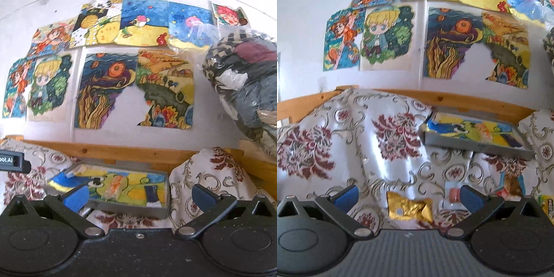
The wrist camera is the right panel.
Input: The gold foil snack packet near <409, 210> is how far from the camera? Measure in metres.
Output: That's 0.275 metres.
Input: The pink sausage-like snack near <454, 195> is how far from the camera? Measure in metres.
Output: That's 0.326 metres.
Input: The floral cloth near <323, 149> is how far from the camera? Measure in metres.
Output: That's 0.334 metres.
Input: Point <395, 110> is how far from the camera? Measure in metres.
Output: That's 0.510 metres.
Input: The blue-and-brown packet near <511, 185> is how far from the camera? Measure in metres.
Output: That's 0.346 metres.
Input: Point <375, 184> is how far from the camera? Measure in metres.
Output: That's 0.290 metres.
